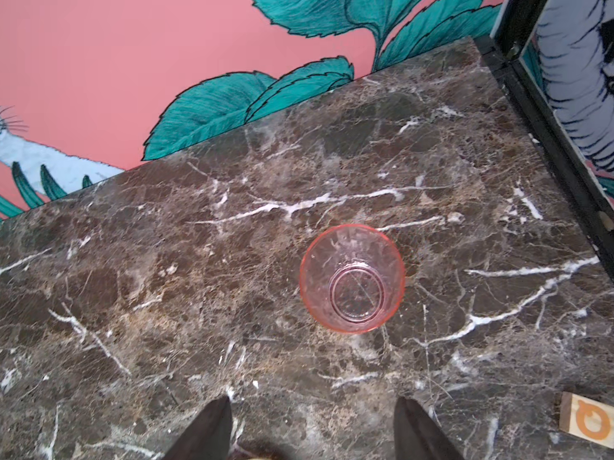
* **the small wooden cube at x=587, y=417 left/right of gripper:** Right.
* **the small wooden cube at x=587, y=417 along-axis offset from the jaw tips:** 0.088 metres.
